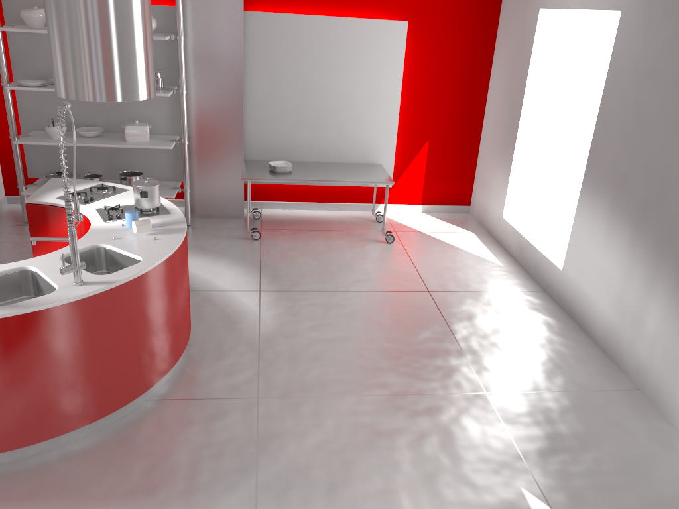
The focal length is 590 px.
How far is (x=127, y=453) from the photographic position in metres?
3.19

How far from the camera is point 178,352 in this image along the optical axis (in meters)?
3.86

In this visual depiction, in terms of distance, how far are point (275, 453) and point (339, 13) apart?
15.8ft

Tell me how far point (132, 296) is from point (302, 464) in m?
1.31

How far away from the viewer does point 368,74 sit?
20.7 feet

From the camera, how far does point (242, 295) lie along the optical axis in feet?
16.3

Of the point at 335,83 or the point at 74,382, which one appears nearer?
the point at 74,382

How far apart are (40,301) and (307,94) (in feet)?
13.5

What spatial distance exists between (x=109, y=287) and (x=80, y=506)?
3.53 ft

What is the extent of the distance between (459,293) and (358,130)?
2325 millimetres

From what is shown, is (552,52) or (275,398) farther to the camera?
(552,52)

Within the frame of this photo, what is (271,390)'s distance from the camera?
3794mm

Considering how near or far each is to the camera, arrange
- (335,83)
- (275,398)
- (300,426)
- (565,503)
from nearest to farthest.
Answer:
(565,503), (300,426), (275,398), (335,83)

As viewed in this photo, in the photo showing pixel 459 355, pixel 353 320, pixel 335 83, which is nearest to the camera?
pixel 459 355

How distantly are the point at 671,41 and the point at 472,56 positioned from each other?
3092mm

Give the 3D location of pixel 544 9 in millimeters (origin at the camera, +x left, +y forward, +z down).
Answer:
(-1952, 5594, -2331)

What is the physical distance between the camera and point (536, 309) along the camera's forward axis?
16.6 feet

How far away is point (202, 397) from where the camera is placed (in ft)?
12.1

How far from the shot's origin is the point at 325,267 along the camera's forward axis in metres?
5.62

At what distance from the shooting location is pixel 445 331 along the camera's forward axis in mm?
4624

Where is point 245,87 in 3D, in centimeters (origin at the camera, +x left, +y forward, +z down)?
(99, 623, -177)

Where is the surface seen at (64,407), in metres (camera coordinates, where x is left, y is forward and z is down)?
(1.45, 3.11, 0.81)

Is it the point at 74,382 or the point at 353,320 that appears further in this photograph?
the point at 353,320
